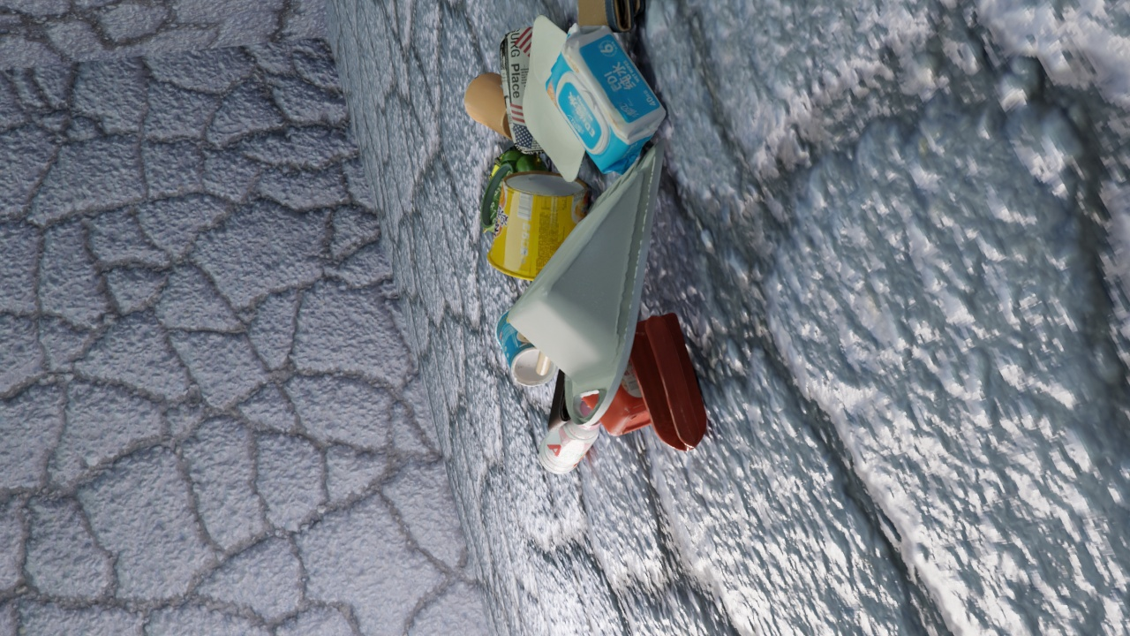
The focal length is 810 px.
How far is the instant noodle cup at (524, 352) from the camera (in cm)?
123.9
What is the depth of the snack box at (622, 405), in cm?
93.1
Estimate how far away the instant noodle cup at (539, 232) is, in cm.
104.5
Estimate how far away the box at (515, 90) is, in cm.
107.7
